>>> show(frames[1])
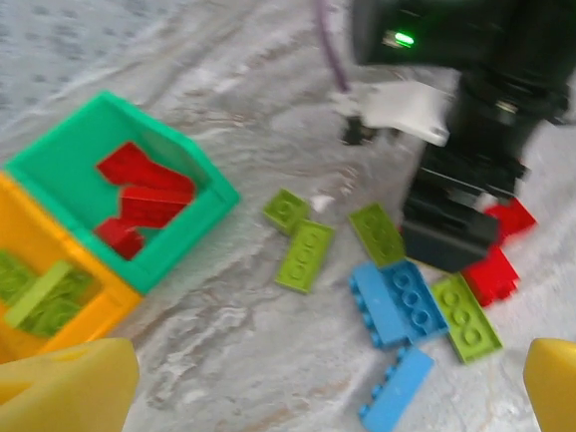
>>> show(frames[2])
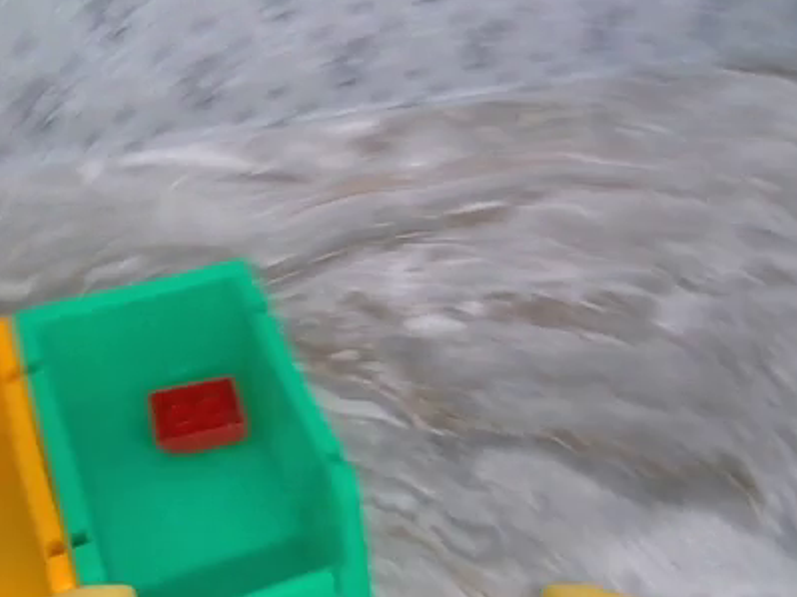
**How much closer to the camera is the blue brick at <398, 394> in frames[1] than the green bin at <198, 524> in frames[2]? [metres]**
0.142

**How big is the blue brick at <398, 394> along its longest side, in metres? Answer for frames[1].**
0.063

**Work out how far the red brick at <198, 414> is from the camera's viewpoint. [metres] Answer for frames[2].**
0.420

